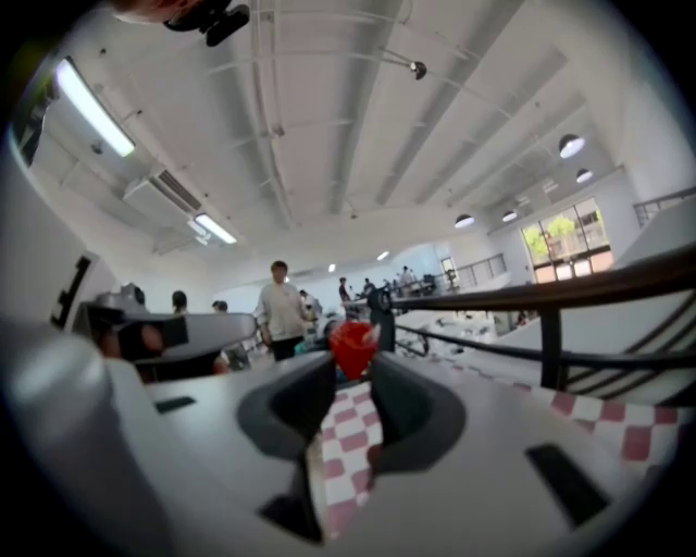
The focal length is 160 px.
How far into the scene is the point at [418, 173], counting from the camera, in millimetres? In camera coordinates, the point at [418, 173] has a depth of 3719 mm.
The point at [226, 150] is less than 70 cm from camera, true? No.
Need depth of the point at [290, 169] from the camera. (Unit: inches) Seen from the camera, the point at [290, 169] lies at a depth of 104.4 in.
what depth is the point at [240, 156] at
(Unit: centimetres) The point at [240, 156] sits 194.6 cm from the camera.
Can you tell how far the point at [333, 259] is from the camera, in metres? The range from the camera to the point at [333, 259] is 4.557 m.
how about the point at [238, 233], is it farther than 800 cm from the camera No.
